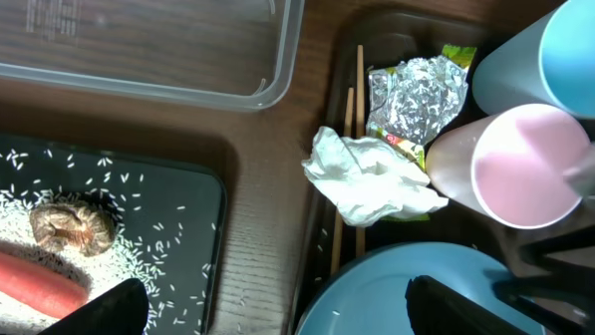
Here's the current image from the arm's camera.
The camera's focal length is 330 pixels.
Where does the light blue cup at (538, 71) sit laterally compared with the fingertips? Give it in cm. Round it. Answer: Right 16 cm
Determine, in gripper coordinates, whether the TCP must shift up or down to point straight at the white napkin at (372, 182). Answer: Down
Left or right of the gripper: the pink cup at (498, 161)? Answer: Right
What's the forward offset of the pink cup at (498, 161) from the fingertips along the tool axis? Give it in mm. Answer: 141 mm
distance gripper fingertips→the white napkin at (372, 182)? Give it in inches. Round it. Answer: 7 in
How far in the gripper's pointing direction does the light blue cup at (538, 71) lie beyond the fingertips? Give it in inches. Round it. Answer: 5 in
